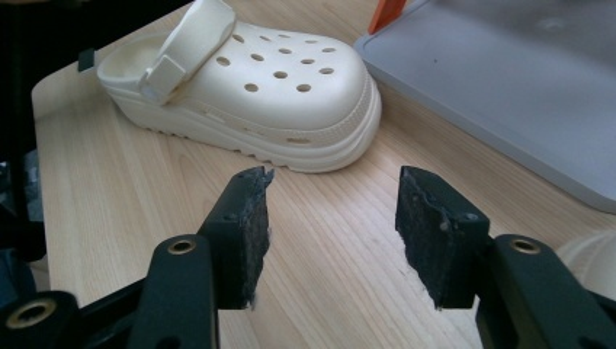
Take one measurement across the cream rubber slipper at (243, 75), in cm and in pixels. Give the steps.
Real size ≈ 9.7 cm
Edges: (223, 147), (258, 27)
Size in the image = √((258 − 223)² + (147 − 27)²) = 125 px
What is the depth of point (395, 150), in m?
0.237
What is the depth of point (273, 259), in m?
0.209
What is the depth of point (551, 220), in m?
0.187
